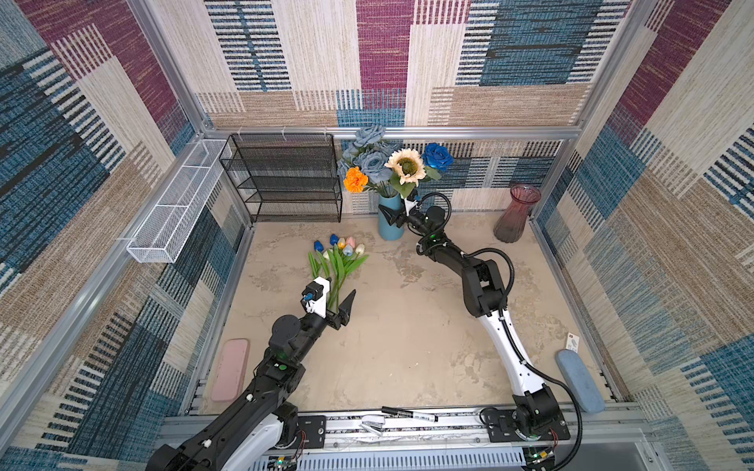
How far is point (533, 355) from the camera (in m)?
0.88
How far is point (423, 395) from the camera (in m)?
0.81
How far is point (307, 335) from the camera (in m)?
0.66
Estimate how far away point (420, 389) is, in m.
0.81
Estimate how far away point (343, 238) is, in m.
1.12
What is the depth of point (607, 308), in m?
0.89
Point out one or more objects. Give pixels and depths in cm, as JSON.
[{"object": "dark red glass vase", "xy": [510, 227], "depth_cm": 106.1}, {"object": "black wire mesh shelf", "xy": [286, 177], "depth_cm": 113.0}]
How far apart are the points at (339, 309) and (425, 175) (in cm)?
40.4
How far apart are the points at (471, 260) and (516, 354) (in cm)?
25.0
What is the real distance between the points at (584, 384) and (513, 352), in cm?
27.0
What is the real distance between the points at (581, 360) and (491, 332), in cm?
32.4
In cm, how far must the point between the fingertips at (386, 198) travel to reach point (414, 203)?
13.5
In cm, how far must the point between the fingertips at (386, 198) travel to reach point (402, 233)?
18.4
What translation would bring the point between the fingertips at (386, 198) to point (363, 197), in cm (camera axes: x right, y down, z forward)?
-8.8, -3.3, 17.2
